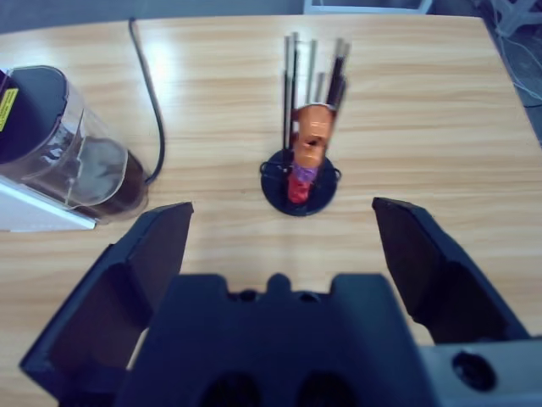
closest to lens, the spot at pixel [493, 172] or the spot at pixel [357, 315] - the spot at pixel [357, 315]
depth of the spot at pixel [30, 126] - 7.8 inches
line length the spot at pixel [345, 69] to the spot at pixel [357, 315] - 19.3 inches
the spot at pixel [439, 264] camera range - 3.0 inches
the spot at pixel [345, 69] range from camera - 17.4 inches
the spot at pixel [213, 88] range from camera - 16.7 inches
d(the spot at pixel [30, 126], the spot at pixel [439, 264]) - 11.5 inches
